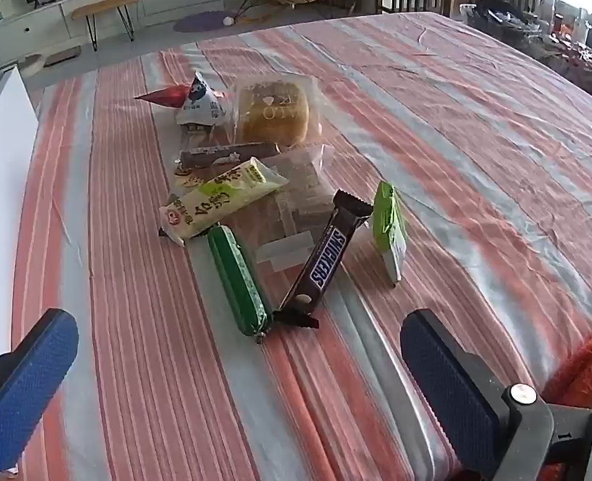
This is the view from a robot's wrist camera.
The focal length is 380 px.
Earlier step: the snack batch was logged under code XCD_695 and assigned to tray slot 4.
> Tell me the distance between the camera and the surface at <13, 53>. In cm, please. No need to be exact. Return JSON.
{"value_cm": 192}
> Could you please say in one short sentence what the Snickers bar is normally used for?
It is normally eaten as a sweet snack.
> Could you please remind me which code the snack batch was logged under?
Code XCD_695
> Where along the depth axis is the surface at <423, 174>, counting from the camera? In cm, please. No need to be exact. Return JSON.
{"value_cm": 35}
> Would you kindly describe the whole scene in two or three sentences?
Several packaged snacks, including a Snickers bar, a green tube-shaped item and a round bun in clear wrapping, are grouped on a red, white and grey striped cloth. The two dark jaws of a gripper reach in from the lower left and lower right. Some furniture and assorted clutter can be seen in the background.
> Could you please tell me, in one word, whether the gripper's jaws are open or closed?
Open
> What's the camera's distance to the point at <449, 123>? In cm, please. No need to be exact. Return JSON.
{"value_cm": 41}
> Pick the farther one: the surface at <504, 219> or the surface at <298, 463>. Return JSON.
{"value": "surface at <504, 219>"}
